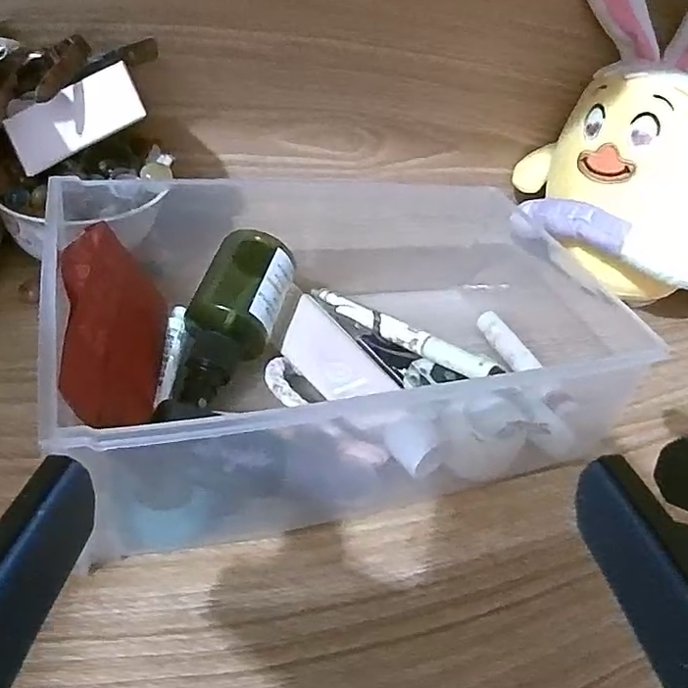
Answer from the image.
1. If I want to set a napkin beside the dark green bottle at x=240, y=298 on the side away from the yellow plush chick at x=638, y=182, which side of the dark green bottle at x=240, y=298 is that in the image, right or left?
left
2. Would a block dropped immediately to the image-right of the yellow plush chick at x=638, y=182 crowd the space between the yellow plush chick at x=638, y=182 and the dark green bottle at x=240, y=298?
no
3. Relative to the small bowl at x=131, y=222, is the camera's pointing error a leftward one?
no
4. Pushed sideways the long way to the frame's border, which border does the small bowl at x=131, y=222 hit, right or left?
right
